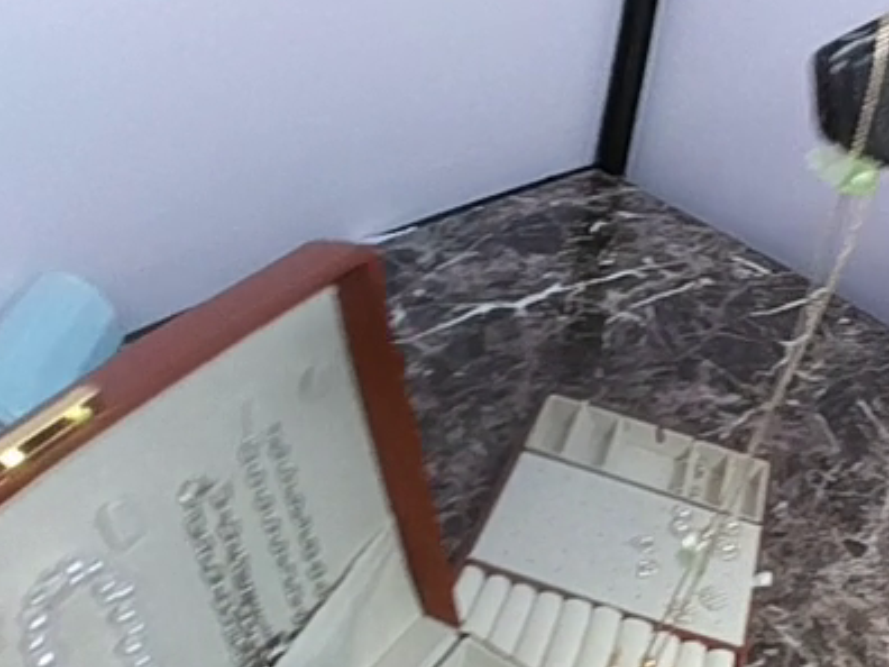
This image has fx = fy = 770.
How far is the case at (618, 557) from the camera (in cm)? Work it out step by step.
True span ~ 15.0 cm
Edge pixels: (497, 499), (746, 620)
Apparent span = sqrt((746 - 497)**2 + (620 - 499)**2) = 277 px
Depth = focal length * true span / apparent span = 770 * 15.0 / 277 = 41.7 cm
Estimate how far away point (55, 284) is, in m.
0.446
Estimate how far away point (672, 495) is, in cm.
43.8
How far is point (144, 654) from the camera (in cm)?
20.5
